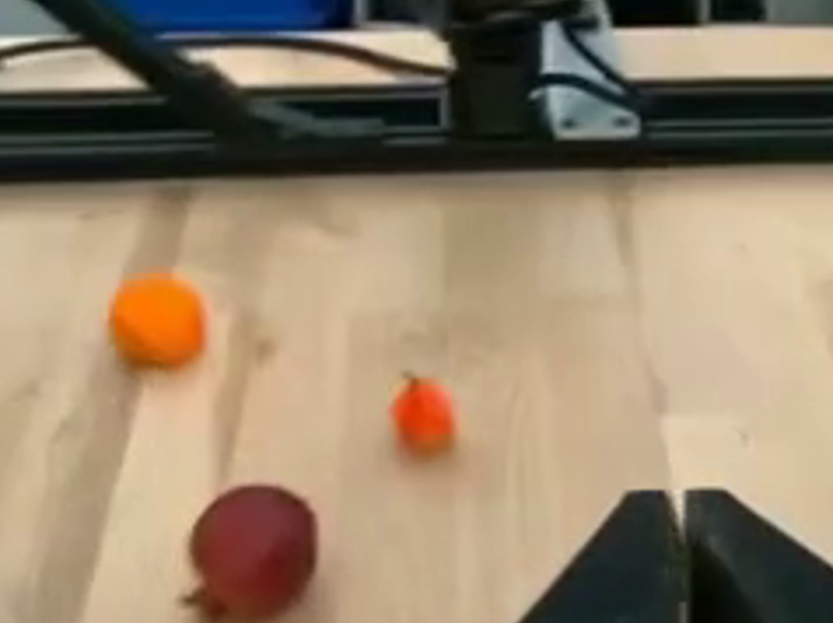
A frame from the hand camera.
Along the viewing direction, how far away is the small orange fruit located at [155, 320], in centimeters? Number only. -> 52.4
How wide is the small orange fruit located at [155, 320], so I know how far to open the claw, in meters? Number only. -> 0.042
